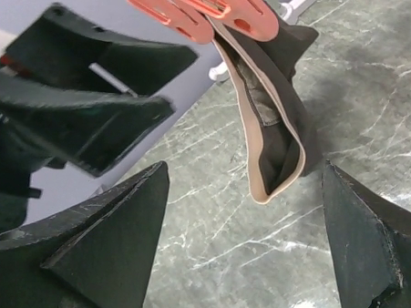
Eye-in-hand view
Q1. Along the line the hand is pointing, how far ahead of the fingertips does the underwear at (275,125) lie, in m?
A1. About 0.191 m

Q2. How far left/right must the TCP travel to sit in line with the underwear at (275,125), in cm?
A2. Right 2.7 cm

